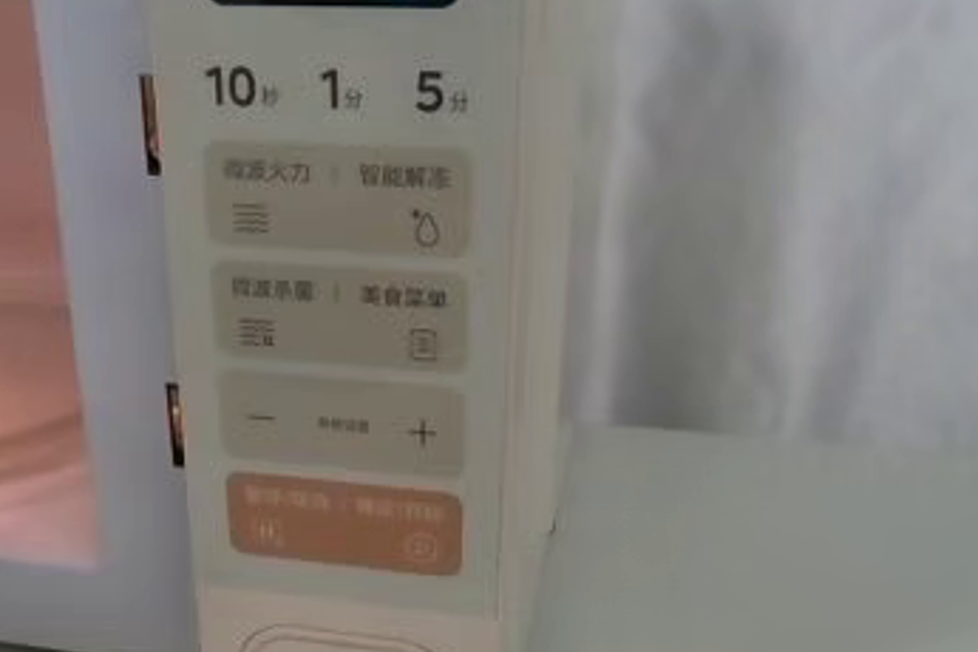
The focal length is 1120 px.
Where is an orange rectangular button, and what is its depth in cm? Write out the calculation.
Position in the image: (282, 517)
Edge pixels: (230, 513), (459, 535)
Apparent span = sqrt((459 - 230)^2 + (535 - 513)^2) = 230 px
Actual span: about 5.7 cm
Distance from the camera = focal length * actual span / apparent span = 1120 * 5.7 / 230 = 27.8 cm
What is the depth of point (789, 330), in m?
0.584
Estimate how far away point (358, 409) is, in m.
0.257
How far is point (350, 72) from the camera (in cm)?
22.6
